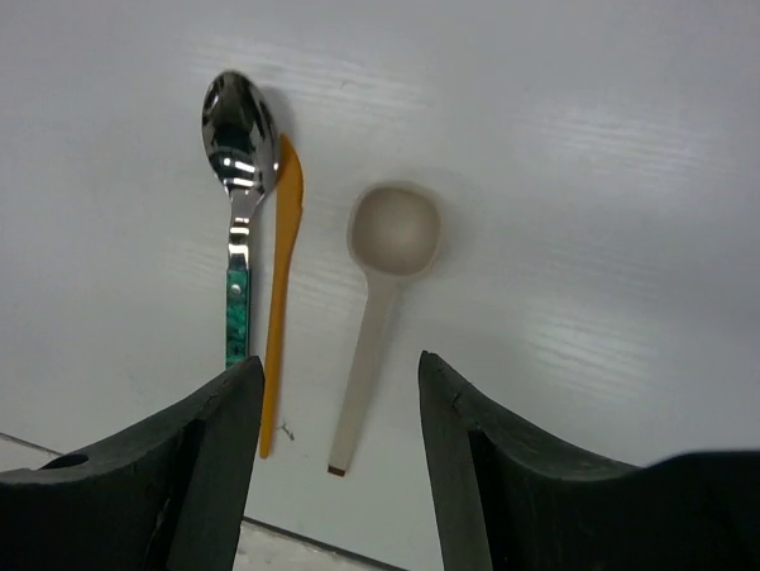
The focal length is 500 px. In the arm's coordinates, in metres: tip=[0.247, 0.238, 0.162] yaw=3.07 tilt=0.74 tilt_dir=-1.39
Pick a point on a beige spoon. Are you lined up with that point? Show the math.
Beige spoon: at (393, 234)
Spot straight below the gripper: (400, 301)
Offset right in the picture ≈ -0.001 m
Offset up in the picture ≈ 0.036 m
Picture right, in the arm's axes = (cos(yaw), sin(yaw)) = (cos(3.07), sin(3.07)) = (-0.997, 0.072)
Picture up, in the arm's axes = (-sin(yaw), cos(yaw)) = (-0.072, -0.997)
Move = offset right · picture right + offset up · picture up = -0.001 · (-0.997, 0.072) + 0.036 · (-0.072, -0.997) = (-0.002, -0.036) m
Goal = tip + move = (0.247, 0.238) + (-0.002, -0.036) = (0.245, 0.202) m
Distance to move = √((-0.002)² + (-0.036)²) = 0.036 m
Lined up (within 0.02 m)? 0.036 ≥ 0.02, so no
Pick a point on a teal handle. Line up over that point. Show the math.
Teal handle: at (238, 276)
Spot straight below the gripper: (400, 301)
Offset right in the picture ≈ -0.087 m
Offset up in the picture ≈ 0.015 m
Picture right, in the arm's axes = (cos(yaw), sin(yaw)) = (cos(3.07), sin(3.07)) = (-0.997, 0.072)
Picture up, in the arm's axes = (-sin(yaw), cos(yaw)) = (-0.072, -0.997)
Move = offset right · picture right + offset up · picture up = -0.087 · (-0.997, 0.072) + 0.015 · (-0.072, -0.997) = (0.086, -0.021) m
Goal = tip + move = (0.247, 0.238) + (0.086, -0.021) = (0.333, 0.217) m
Distance to move = √(0.086² + (-0.021)²) = 0.089 m
Lined up before the move (within 0.02 m)? 0.089 ≥ 0.02, so no
